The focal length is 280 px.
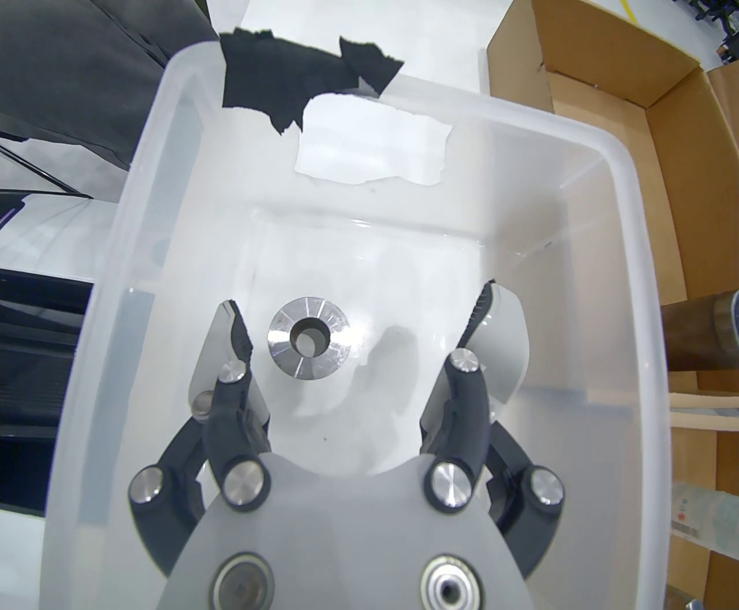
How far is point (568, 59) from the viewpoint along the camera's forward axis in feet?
0.801

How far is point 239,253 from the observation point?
0.180m

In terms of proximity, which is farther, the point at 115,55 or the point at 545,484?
the point at 115,55

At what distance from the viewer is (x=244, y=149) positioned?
14.3cm

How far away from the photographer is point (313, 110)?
11.8cm

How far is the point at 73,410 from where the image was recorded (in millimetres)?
67

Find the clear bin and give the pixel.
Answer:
(626, 190)

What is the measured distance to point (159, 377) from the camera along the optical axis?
0.157 m

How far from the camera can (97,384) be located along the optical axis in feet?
0.230

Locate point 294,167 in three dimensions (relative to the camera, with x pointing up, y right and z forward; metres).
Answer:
(0.071, -0.036, 0.154)

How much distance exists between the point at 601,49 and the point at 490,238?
0.237m

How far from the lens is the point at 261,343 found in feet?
0.559

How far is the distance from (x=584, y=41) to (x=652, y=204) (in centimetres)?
16.6

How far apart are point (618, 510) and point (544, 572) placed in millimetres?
56

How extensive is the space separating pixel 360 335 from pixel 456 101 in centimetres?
13.4

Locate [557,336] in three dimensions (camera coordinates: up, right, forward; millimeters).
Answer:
(-22, 101, 136)

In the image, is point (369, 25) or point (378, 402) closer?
point (378, 402)

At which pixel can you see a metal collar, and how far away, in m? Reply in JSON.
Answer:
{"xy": [309, 345], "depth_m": 0.132}

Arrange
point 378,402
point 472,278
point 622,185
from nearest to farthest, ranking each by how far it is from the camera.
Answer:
point 622,185, point 378,402, point 472,278
